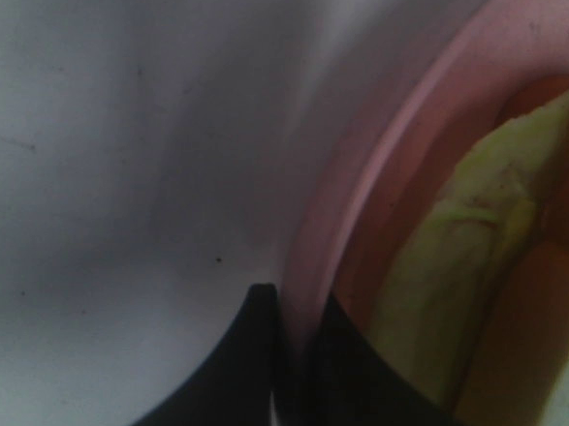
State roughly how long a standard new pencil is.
about 19 centimetres
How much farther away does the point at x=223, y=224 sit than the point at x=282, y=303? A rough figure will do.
0.04 metres
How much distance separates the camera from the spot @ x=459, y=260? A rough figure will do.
0.12 metres
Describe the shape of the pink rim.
The pink rim is a smooth, rounded curve.
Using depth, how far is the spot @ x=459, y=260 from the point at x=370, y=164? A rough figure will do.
0.05 metres
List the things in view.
pink dish, yellow-green item, orange item, speckled pale surface, black gripper tips
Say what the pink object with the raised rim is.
It looks like a plate or shallow dish.
